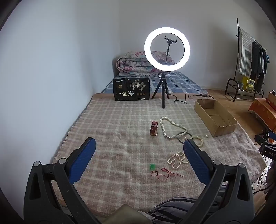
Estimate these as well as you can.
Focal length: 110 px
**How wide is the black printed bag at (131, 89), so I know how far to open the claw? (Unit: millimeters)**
155 millimeters

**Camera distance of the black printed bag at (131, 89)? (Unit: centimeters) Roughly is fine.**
68 centimeters

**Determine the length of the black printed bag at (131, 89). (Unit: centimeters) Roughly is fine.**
24 centimeters

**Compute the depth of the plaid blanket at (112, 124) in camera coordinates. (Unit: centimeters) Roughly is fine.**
49 centimeters

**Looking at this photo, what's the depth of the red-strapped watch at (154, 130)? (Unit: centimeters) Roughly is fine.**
41 centimeters

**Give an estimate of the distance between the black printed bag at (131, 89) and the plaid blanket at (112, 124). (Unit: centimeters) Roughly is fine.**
28 centimeters

